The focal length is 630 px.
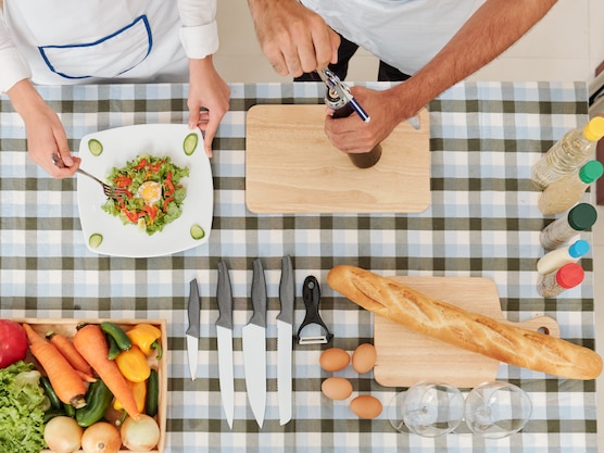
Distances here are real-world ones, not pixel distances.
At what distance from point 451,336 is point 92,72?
89 cm

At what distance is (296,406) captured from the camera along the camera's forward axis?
126 centimetres

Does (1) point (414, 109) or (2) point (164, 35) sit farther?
(2) point (164, 35)

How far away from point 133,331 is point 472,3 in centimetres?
92

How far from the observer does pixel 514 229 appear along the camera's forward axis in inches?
49.8

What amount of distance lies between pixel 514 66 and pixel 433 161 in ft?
3.33

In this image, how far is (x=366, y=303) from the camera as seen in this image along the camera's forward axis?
120cm

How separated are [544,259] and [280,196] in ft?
1.75

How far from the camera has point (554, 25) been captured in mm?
2101

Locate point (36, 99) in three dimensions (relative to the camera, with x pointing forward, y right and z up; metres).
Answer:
(1.20, -0.51, 0.24)

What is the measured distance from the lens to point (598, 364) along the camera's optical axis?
3.90 feet

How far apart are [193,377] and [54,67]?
2.25 ft

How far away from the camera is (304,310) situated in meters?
1.26

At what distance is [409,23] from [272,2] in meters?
0.41

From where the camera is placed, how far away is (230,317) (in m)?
1.24

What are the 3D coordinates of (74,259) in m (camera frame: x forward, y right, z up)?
(1.28, -0.46, -0.07)

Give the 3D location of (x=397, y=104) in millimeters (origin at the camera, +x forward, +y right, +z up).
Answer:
(1096, 165, 212)

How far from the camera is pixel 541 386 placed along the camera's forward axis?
1.24 metres

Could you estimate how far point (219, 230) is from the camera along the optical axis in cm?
128
